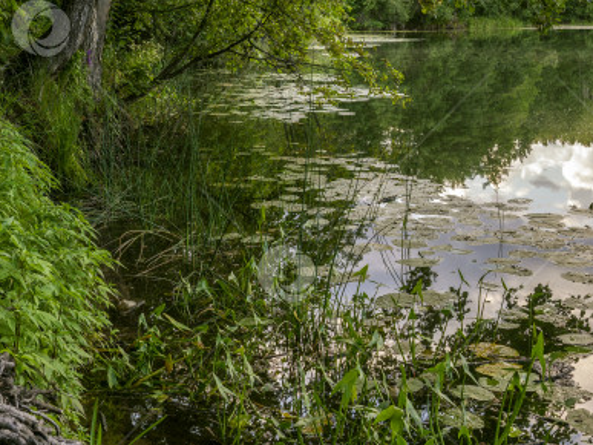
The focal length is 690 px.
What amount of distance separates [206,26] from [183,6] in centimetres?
119

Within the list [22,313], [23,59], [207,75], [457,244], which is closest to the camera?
[22,313]

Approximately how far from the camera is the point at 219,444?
3.63 metres

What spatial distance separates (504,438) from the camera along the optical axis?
127 inches

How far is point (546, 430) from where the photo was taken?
365 centimetres

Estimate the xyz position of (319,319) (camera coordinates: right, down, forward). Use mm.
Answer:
(167, 651, 4744)

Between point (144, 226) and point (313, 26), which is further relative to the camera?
point (313, 26)

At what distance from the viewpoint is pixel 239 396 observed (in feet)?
12.5

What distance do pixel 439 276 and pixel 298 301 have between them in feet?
4.89

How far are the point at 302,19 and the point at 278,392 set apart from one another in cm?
613

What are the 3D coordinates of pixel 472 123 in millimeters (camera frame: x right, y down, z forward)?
(3371, -1887, 12884)

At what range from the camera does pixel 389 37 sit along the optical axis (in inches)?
1598

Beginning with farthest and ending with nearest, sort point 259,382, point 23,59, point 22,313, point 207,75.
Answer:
1. point 207,75
2. point 23,59
3. point 259,382
4. point 22,313

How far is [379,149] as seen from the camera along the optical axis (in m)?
10.5

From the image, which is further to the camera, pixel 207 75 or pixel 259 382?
pixel 207 75

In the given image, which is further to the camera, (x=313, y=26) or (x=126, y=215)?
(x=313, y=26)

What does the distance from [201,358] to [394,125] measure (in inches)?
363

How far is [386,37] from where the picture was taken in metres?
40.4

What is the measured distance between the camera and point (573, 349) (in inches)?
175

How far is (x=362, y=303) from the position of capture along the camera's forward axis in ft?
15.5

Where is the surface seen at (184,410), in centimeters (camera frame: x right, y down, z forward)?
(-59, 101, 392)

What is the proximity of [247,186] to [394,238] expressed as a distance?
240cm

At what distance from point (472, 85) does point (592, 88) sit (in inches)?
123
